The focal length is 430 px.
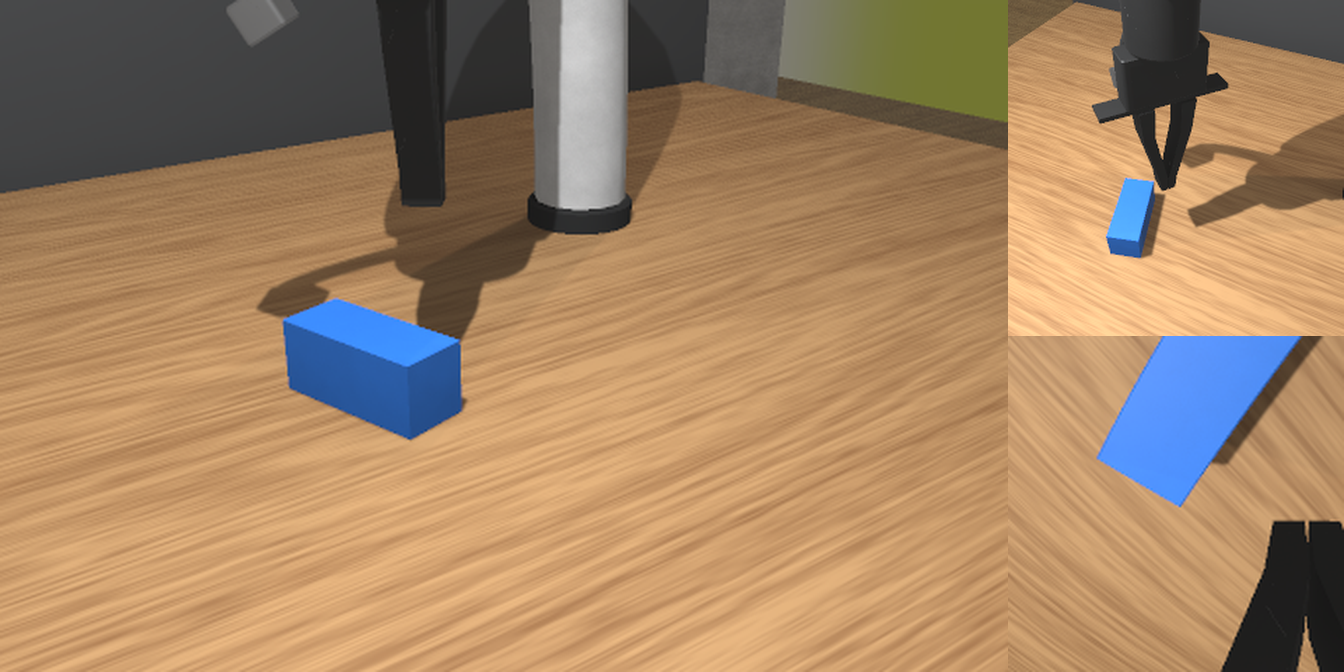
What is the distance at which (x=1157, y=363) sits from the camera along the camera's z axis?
0.16m

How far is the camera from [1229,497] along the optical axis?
23.6 cm

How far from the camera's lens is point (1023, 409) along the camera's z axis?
23.3 centimetres

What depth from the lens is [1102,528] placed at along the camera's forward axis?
10.42 inches

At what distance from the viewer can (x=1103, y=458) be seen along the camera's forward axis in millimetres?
185

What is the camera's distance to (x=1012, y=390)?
22.8cm

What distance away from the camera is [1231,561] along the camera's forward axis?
0.849ft

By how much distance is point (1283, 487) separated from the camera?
226 millimetres
